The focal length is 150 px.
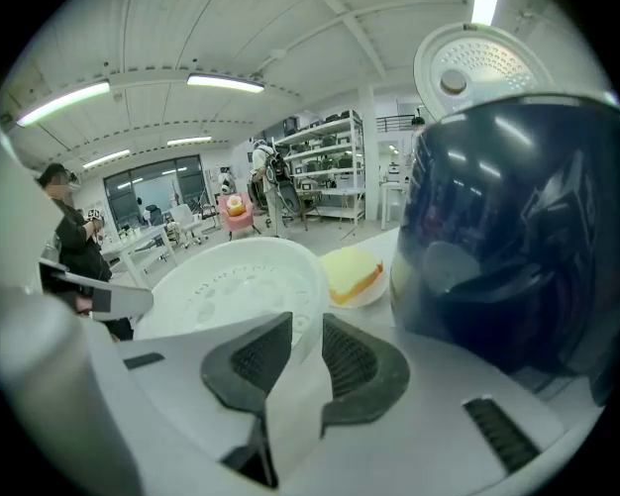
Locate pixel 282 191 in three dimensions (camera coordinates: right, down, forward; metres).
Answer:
(-0.344, -0.712, 1.794)

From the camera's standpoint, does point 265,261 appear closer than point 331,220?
Yes

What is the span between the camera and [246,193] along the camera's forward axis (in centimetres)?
296.0

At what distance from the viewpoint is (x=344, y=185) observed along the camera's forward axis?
8.341ft

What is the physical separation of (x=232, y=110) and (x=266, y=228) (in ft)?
9.909

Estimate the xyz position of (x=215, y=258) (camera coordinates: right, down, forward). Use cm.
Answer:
(-12.8, 1.6, 18.2)

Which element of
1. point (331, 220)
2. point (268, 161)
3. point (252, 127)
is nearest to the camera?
point (268, 161)

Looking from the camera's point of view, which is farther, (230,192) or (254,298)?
(230,192)

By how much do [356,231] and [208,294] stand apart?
2.457 m

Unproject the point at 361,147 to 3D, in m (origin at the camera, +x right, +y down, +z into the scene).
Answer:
(0.944, -1.850, 2.342)

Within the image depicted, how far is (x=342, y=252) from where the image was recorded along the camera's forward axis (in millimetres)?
300

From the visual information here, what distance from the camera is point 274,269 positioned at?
7.06 inches

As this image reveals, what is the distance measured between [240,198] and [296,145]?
1917mm

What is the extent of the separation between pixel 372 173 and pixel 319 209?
4.421 ft

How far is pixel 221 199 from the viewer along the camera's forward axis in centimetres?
271.7

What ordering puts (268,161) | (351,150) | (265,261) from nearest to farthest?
(265,261) → (268,161) → (351,150)

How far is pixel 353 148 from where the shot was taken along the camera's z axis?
81.66 inches

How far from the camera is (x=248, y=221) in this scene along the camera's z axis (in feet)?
8.777

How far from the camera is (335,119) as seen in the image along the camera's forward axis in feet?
7.077

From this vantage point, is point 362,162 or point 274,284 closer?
point 274,284

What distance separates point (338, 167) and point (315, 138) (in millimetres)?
1065

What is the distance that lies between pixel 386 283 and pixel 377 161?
2.916 meters

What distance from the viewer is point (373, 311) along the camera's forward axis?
0.654 ft
